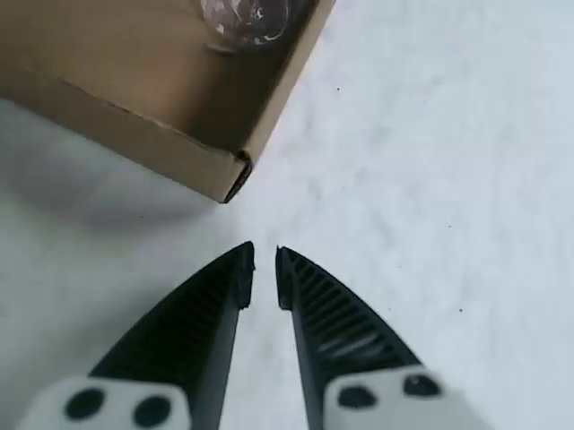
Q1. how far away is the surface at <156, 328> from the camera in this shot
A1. Depth: 3.8 inches.

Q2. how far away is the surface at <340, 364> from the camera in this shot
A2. Depth: 3.5 inches.

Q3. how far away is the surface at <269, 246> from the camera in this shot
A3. Depth: 6.5 inches.

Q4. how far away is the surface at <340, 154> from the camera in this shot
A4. Depth: 7.1 inches.

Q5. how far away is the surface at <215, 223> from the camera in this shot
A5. Depth: 6.4 inches.

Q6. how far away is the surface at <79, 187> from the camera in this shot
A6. Depth: 6.0 inches.

